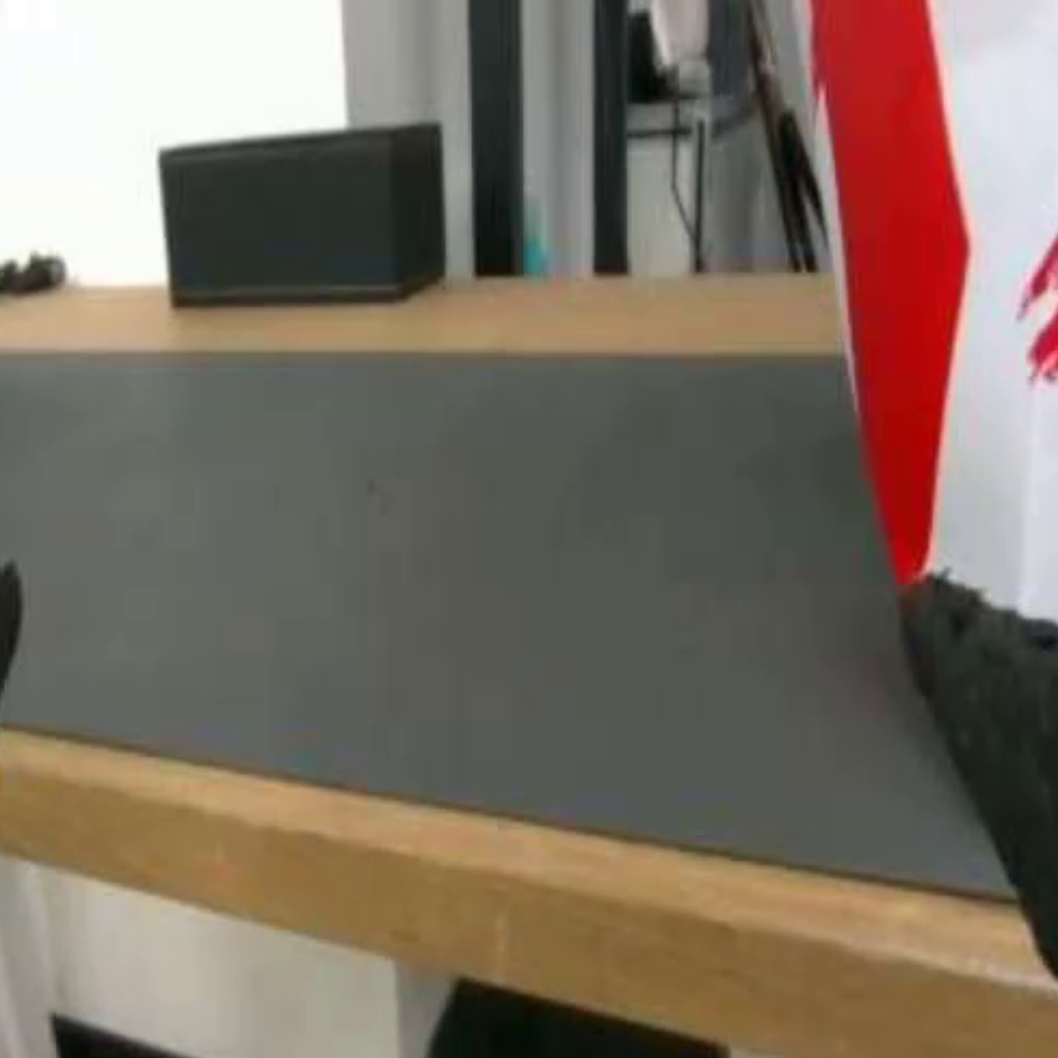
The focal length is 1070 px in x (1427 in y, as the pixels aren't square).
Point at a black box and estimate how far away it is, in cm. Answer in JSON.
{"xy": [278, 219], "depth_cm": 82.6}
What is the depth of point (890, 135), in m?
0.228
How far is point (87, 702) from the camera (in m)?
0.317
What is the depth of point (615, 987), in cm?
23.4
